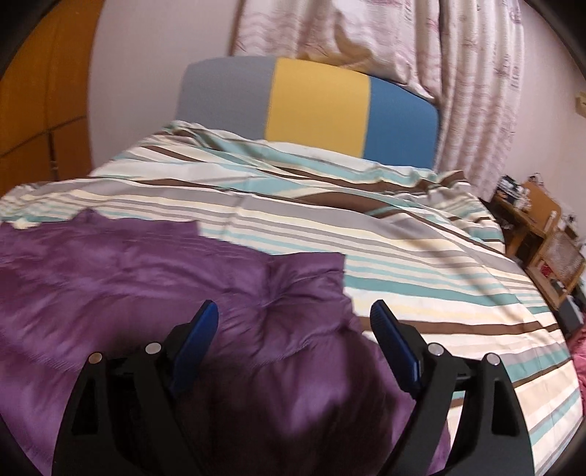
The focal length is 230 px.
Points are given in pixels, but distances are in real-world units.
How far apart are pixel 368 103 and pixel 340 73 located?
0.565 ft

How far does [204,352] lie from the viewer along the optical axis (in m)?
0.089

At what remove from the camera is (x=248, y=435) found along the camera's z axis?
0.235 ft

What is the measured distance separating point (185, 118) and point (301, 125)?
17.67 inches

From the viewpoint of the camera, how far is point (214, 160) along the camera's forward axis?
549mm

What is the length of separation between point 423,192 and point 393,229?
56.1 cm

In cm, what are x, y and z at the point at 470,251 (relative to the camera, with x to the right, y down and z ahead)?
(28.0, 0.9, 27.2)

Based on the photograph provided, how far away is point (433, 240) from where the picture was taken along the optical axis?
266 mm

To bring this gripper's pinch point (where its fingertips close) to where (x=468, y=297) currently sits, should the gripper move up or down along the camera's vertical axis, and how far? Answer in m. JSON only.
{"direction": "down", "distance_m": 0.029}

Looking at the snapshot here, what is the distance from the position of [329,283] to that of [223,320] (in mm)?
73

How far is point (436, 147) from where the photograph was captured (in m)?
0.819

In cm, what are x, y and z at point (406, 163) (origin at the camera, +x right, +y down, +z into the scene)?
(48.5, -35.1, 82.0)

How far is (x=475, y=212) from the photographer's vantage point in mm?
575

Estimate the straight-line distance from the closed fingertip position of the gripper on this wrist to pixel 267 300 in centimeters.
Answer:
2.7

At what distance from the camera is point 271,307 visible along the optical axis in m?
0.140

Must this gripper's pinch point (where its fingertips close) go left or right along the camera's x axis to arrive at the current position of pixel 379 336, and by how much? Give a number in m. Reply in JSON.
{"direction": "right", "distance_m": 0.041}

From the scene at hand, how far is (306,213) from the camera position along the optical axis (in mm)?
299

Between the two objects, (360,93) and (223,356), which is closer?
(223,356)

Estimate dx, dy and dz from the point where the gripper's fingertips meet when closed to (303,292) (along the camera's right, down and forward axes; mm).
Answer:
(6, -6, 15)

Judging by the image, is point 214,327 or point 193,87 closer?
point 214,327

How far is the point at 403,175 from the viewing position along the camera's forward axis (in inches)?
30.12

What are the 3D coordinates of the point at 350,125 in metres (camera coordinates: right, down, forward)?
(0.220, -0.455, 0.744)

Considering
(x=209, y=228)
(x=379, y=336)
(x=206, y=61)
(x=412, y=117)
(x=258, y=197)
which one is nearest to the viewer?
(x=379, y=336)

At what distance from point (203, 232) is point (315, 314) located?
0.167 metres

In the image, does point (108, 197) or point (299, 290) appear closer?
point (299, 290)

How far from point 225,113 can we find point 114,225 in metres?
0.693

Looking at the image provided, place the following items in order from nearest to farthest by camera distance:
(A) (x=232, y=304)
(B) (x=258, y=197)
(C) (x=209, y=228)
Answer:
(A) (x=232, y=304) → (C) (x=209, y=228) → (B) (x=258, y=197)
